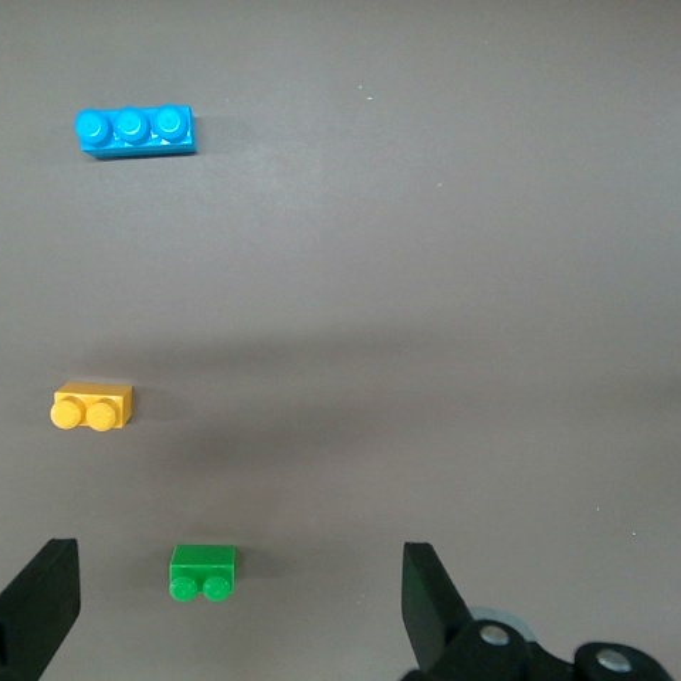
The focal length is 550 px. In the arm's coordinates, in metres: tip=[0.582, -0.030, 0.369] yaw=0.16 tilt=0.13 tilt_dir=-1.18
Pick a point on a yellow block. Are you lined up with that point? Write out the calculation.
Yellow block: at (91, 409)
Going straight down, the gripper lands at: (255, 330)
Error right in the picture ≈ -0.147 m
Error up in the picture ≈ -0.056 m
Picture right, in the arm's axes = (cos(yaw), sin(yaw)) = (cos(0.16), sin(0.16)) = (0.987, 0.159)
Picture up, in the arm's axes = (-sin(yaw), cos(yaw)) = (-0.159, 0.987)
Move = error right × picture right + error up × picture up = -0.147 × (0.987, 0.159) + (-0.056) × (-0.159, 0.987) = (-0.136, -0.079) m
Target = tip + move = (0.582, -0.030) + (-0.136, -0.079) = (0.446, -0.109) m
Length of the move = √((-0.136)² + (-0.079)²) = 0.157 m
Lined up (within 0.02 m)? 0.157 ≥ 0.02, so no
